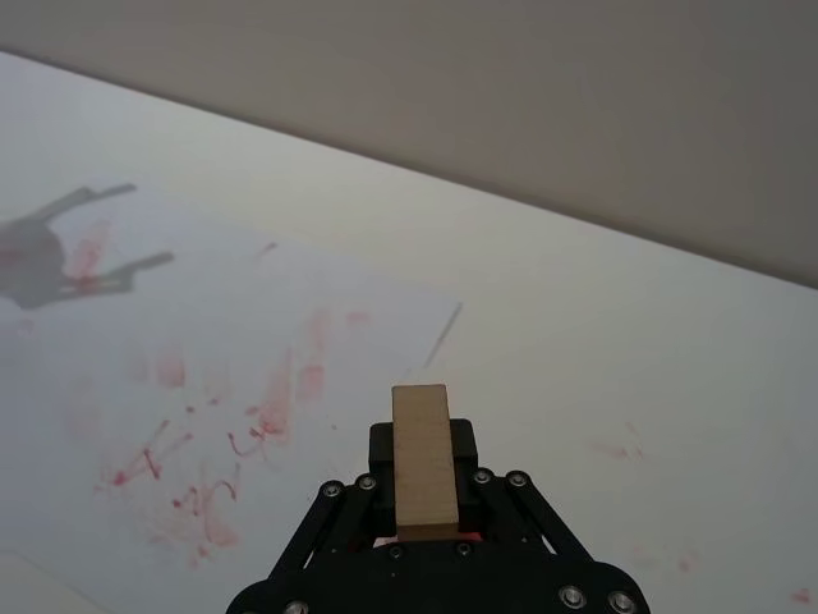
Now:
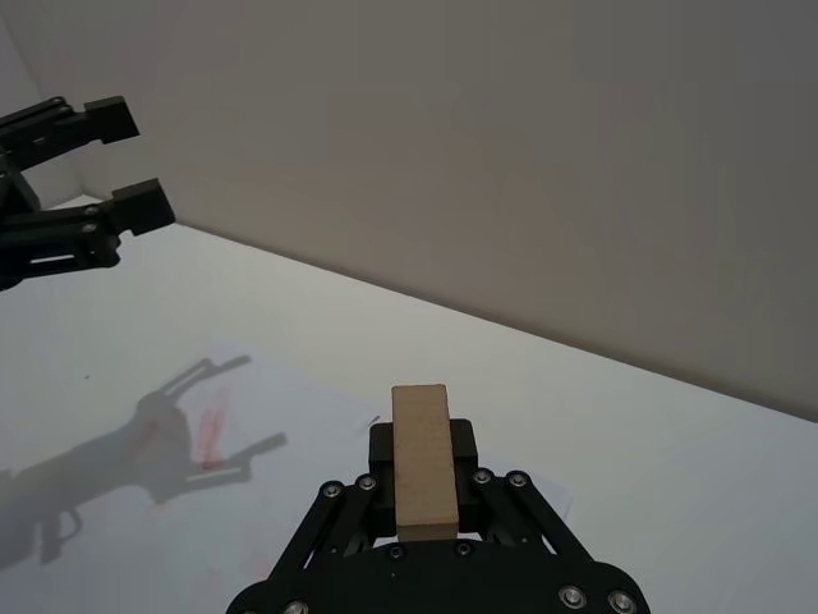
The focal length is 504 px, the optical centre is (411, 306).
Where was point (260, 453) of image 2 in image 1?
[143, 268]
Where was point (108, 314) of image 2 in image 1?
out of view
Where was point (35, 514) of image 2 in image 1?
out of view
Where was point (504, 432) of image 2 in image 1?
[398, 252]
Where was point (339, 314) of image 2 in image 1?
[236, 151]
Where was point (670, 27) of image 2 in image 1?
out of view
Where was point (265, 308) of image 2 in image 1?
[154, 144]
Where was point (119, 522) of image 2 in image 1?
out of view
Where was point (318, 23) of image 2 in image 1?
out of view
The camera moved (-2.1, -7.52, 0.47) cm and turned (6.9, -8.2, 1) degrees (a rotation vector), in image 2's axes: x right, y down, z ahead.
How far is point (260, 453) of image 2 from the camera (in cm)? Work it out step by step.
Same point in image 1: (143, 268)
Lens distortion: small
Without the rotation = (143, 268) rotated by (-6.9, 8.2, -1) degrees = (230, 333)
Shift in y = 333 − 453 = -120 px
Pixels from centre = 333 − 306 = 27 px
Depth = (focal length × move down − pixels from centre × move ahead) / shift = (504 × (-7.52) − 27 × 0.47) / (-120) = (-3790.08 − 12.69) / (-120) = -3802.77 / (-120) = 31.7 cm
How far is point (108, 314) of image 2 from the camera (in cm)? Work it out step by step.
Same point in image 1: out of view, so can't triangulate
Depth by eye ≈ 42.2 cm
